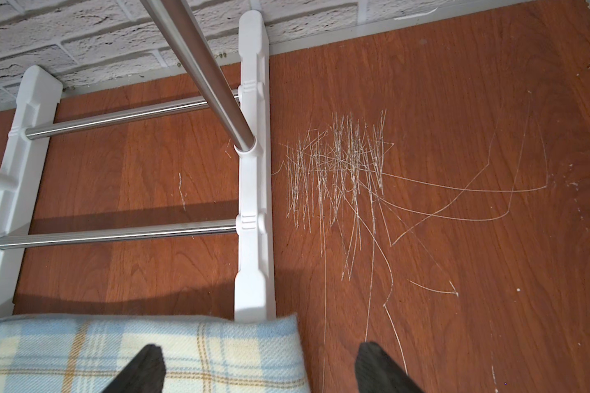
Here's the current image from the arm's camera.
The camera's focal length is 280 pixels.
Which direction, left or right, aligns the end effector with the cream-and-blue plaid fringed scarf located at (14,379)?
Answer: left
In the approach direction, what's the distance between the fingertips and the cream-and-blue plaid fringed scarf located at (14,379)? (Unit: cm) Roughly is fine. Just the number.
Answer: 14
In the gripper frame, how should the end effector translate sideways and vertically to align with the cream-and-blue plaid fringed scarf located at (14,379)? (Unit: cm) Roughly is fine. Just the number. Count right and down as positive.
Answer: -29, 23
